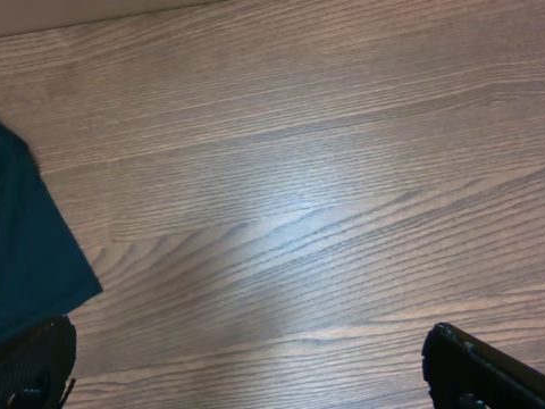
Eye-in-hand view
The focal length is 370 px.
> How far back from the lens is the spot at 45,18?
The z-distance from the camera to the spot at 45,18 is 15.0 inches.
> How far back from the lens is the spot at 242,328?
The z-distance from the camera to the spot at 242,328 is 14.4 inches.
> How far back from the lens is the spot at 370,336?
The z-distance from the camera to the spot at 370,336 is 14.7 inches.
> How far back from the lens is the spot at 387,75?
The z-distance from the camera to the spot at 387,75 is 16.5 inches.
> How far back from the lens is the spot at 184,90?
The z-distance from the camera to the spot at 184,90 is 15.7 inches.
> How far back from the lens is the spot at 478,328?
The z-distance from the camera to the spot at 478,328 is 15.1 inches.
